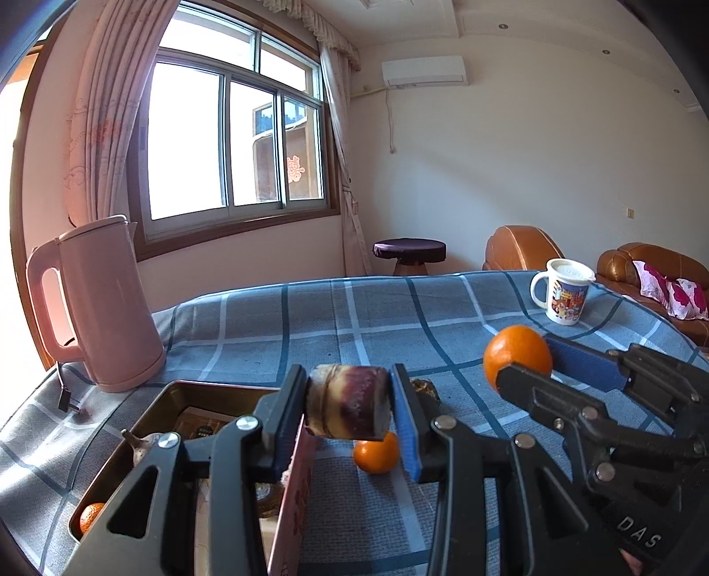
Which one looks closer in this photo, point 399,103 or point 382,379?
point 382,379

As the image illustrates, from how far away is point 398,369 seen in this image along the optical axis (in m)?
0.112

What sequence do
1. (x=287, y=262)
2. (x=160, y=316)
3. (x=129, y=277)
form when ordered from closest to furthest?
(x=129, y=277) → (x=160, y=316) → (x=287, y=262)

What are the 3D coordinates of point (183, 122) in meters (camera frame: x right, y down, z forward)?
(-0.828, -0.918, 0.956)

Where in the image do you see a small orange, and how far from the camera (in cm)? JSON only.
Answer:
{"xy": [377, 454], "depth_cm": 17.1}

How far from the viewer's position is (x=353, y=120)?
2.268 meters

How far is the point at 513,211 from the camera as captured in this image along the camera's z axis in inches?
79.64

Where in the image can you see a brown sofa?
(615, 264)

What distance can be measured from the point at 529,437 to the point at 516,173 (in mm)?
2629

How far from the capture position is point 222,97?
1094 mm

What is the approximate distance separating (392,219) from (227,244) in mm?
1703

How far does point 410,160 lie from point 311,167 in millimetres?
930

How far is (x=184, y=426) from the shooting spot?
220 millimetres

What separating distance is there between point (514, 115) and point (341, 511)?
282.6 cm

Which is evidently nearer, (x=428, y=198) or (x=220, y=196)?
(x=220, y=196)

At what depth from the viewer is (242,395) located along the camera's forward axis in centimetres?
22.6

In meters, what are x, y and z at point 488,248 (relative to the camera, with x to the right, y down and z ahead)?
(1.129, -0.438, 1.925)

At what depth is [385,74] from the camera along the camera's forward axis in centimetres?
186.7

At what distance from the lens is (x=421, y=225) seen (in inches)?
96.09

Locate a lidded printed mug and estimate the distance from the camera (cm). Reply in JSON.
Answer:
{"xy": [565, 290], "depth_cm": 34.4}

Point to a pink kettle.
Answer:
[102,306]

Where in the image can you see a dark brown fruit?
(423,390)

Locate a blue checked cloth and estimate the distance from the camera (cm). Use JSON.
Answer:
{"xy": [355, 319], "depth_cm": 40.8}
